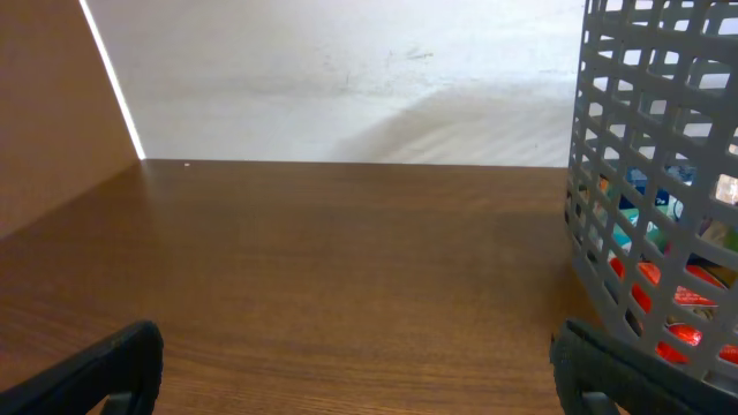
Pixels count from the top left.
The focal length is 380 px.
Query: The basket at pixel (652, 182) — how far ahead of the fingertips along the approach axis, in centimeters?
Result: Around 14 cm.
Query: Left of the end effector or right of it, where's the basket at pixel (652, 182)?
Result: Right.
